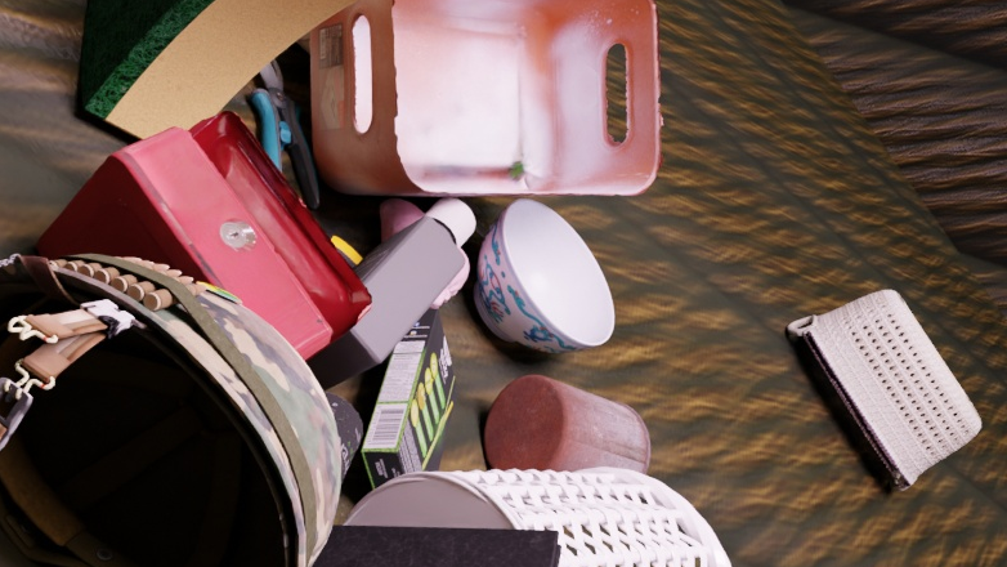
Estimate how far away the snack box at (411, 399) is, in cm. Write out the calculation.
Opposite edges: (434, 310), (394, 478)
Real span ≈ 12.2 cm
Span in pixels = √((434 − 394)² + (478 − 310)²) = 173 px
Focal length ≈ 1180 px
Distance from the camera = focal length × real span / span in pixels = 1180 × 12.2 / 173 = 83.2 cm
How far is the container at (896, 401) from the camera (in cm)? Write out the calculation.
Opposite edges: (837, 307), (943, 460)
Real span ≈ 24.1 cm
Span in pixels = √((943 − 837)² + (460 − 307)²) = 186 px
Distance from the camera = focal length × real span / span in pixels = 1180 × 24.1 / 186 = 152.9 cm
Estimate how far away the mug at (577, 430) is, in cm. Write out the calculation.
Opposite edges: (482, 430), (650, 434)
Real span ≈ 13.5 cm
Span in pixels = √((650 − 482)² + (434 − 430)²) = 168 px
Distance from the camera = focal length × real span / span in pixels = 1180 × 13.5 / 168 = 94.8 cm
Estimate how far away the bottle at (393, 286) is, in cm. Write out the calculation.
Opposite edges: (311, 368), (474, 216)
Real span ≈ 15.9 cm
Span in pixels = √((474 − 311)² + (368 − 216)²) = 223 px
Distance from the camera = focal length × real span / span in pixels = 1180 × 15.9 / 223 = 84.1 cm
